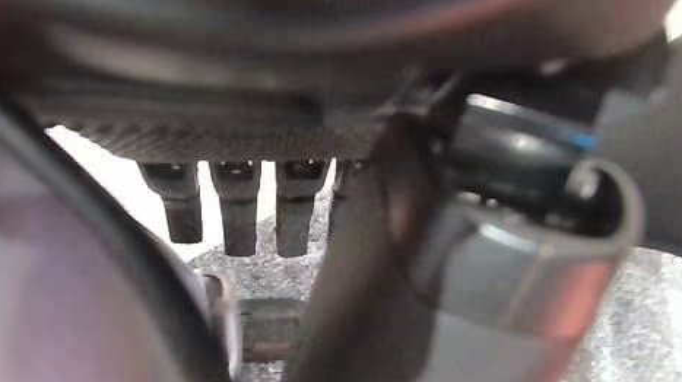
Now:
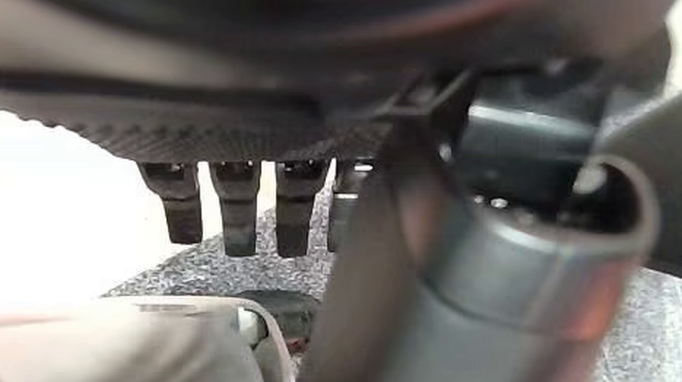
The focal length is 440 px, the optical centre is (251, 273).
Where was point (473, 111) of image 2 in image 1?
moved
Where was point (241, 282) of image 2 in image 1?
[235, 292]
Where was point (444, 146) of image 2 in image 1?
on the gripper
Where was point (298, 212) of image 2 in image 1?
on the gripper
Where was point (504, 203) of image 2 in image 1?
on the gripper
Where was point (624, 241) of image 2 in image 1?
on the gripper
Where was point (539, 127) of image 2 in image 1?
moved
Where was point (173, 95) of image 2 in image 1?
on the gripper
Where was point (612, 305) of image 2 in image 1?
on the gripper
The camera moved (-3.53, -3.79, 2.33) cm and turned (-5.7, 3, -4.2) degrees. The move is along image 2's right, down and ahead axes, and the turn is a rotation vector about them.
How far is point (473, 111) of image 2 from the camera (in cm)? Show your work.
Match in image 1: it moved, so can't triangulate
Estimated depth ~ 5.6 cm
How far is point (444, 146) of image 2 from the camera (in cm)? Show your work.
Match in image 1: it moves with the camera, so can't triangulate
Estimated depth ~ 6.0 cm
